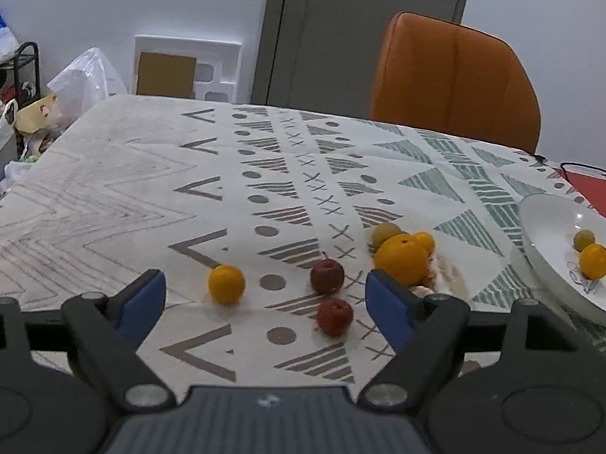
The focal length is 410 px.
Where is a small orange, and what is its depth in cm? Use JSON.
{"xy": [226, 282], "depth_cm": 25.6}
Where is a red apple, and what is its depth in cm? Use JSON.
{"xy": [327, 274], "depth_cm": 27.8}
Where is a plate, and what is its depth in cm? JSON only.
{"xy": [550, 220], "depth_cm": 38.7}
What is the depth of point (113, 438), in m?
0.048
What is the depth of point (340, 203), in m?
0.372
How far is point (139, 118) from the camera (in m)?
0.482
